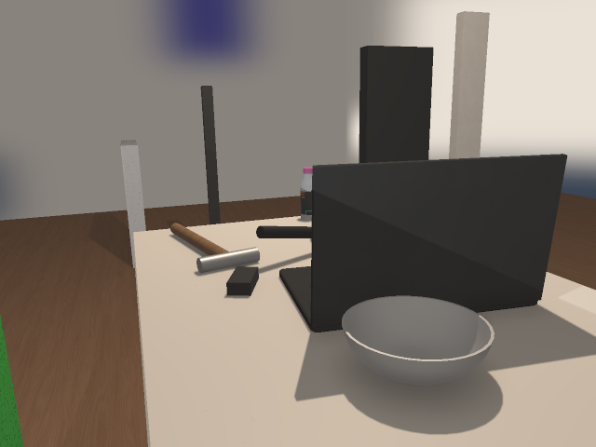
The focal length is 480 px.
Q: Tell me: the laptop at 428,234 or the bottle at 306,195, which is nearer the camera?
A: The laptop
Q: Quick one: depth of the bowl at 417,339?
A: Approx. 0.546 meters
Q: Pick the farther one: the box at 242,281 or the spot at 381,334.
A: The box at 242,281
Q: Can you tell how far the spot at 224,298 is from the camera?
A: Approx. 0.702 meters
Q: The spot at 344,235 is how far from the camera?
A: Approx. 0.553 meters
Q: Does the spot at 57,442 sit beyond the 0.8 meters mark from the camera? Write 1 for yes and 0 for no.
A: 1
